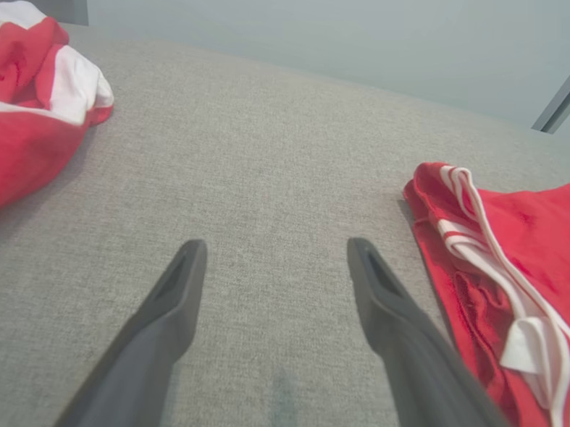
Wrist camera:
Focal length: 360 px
Weighing point <523, 344> against point <129, 117> for camera distance, the nearer is point <523, 344>.
Measured from the camera, point <209, 120> is 26.5 cm away.
As the crow flies, point <17, 296> to point <164, 166> is 10.3 cm.
Checking point <164, 166> against point <61, 157>, the one with less depth is point <61, 157>.
The range from the camera to point <39, 194> is 17.9 cm.
The depth at point <17, 296> is 14.3 cm.
Between point <523, 344> and point <129, 117>, the distance is 26.2 cm.
